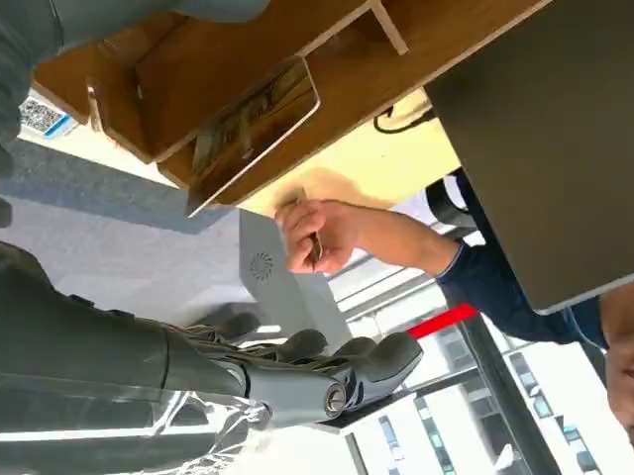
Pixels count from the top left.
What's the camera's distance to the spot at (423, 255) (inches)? ~26.6 in
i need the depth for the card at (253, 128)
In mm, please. ~137 mm
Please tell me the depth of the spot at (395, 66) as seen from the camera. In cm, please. ~15.5 cm
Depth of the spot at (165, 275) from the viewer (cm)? ~245.6 cm
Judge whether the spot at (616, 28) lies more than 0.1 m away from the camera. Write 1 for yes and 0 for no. 1
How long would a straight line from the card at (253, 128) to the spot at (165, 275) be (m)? ~2.486 m
